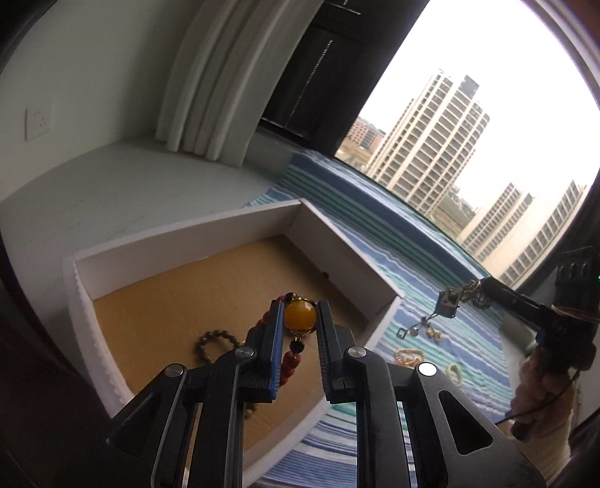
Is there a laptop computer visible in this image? No, there is not.
Depth estimate for the open white box at x=188, y=255, please. I need it in cm. around 37.0 centimetres
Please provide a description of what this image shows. A black gripper holds a beaded bracelet with a large amber-coloured bead over a shallow open box by a window, while a hand at the right holds another black device near jewellery on a striped cloth, and tall buildings stand outside.
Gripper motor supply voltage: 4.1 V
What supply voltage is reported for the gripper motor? The reported gripper motor supply voltage is 4.1 V.
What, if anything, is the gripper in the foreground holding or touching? A beaded bracelet
